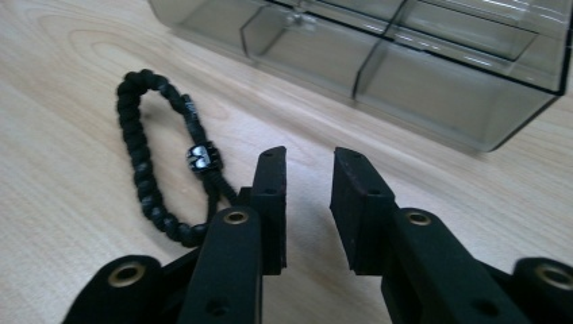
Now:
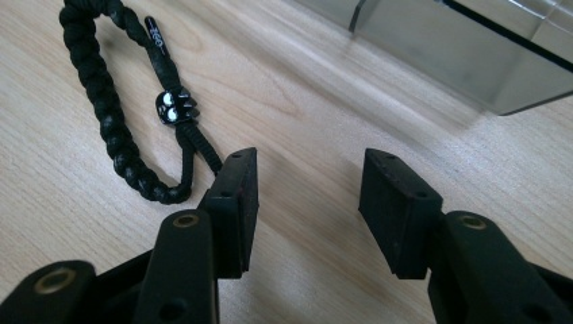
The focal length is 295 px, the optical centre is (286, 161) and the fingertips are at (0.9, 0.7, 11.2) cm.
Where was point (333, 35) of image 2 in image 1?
[338, 106]
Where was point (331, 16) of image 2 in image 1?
[335, 89]
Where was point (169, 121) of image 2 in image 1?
[198, 168]
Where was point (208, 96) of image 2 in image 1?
[233, 153]
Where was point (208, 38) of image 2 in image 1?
[234, 110]
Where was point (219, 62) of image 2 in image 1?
[243, 127]
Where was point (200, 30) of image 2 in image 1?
[227, 105]
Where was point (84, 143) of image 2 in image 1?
[110, 196]
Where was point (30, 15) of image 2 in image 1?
[85, 99]
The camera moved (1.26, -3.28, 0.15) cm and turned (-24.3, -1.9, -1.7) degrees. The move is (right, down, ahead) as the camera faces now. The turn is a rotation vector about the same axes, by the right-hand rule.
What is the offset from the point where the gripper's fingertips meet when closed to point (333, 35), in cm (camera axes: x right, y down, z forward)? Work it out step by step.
Same point in image 1: (338, 106)
Lens distortion: small
Without the rotation = (338, 106) rotated by (24.3, 1.9, 1.7) degrees = (364, -43)
Disparity in y = -43 - 35 = -78 px
Pixels from centre = -43 - 161 = -204 px
Depth = (focal length * move down - pixels from centre * move ahead) / disparity = (295 * (-3.28) - (-204) * 0.15) / (-78) = (-967.6 - (-30.6)) / (-78) = -937 / (-78) = 12.0 cm
Right of the camera = (x - centre x) * depth / focal length = (333 - 286) * 12.0 / 295 = 1.9 cm
Down from the camera = (y - centre y) * depth / focal length = (35 - 161) * 12.0 / 295 = -5.1 cm
Offset = (right, down, depth) - fingertips = (1.9, -5.1, 12.0) - (0.9, 0.7, 11.2) = (1.0, -5.8, 0.8) cm
If I closed now, would that point be between the fingertips? no
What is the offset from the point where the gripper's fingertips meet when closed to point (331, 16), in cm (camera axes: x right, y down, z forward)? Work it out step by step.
Same point in image 1: (335, 89)
Lens distortion: small
Without the rotation = (335, 89) rotated by (24.3, 1.9, 1.7) degrees = (363, -69)
Disparity in y = -69 - 16 = -85 px
Pixels from centre = -69 - 161 = -230 px
Depth = (focal length * move down - pixels from centre * move ahead) / disparity = (295 * (-3.28) - (-230) * 0.15) / (-85) = (-967.6 - (-34.5)) / (-85) = -933.1 / (-85) = 11.0 cm
Right of the camera = (x - centre x) * depth / focal length = (331 - 286) * 11.0 / 295 = 1.7 cm
Down from the camera = (y - centre y) * depth / focal length = (16 - 161) * 11.0 / 295 = -5.4 cm
Offset = (right, down, depth) - fingertips = (1.7, -5.4, 11.0) - (0.9, 0.7, 11.2) = (0.8, -6.1, -0.2) cm
If I closed now, would that point be between the fingertips? no
